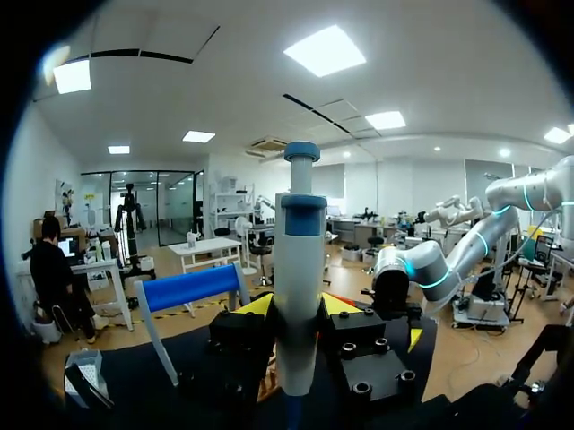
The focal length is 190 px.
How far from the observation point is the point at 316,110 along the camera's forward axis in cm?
250.4

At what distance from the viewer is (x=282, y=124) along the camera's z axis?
305.8cm

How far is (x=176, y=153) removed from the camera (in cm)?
408.4

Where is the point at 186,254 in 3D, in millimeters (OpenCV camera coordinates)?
(-1041, 294, 1600)

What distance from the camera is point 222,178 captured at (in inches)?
185.38

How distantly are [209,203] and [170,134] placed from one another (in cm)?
216.6

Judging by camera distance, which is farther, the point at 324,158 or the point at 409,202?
the point at 324,158

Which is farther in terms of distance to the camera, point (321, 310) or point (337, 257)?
point (337, 257)

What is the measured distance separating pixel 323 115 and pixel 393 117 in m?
1.12

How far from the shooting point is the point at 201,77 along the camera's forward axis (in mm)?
1448

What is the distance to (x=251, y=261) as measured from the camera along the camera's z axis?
12.964 ft

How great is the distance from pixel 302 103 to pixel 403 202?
3.65m

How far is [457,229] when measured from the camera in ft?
10.75

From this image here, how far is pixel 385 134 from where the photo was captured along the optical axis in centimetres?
316.2

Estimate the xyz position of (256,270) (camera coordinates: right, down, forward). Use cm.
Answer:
(-69.4, 84.2, 331.0)

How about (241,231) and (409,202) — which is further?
(409,202)

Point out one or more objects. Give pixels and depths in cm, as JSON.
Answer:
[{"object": "pipette", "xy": [298, 296], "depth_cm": 7.8}]

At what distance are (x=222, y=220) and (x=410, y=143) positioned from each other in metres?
4.80
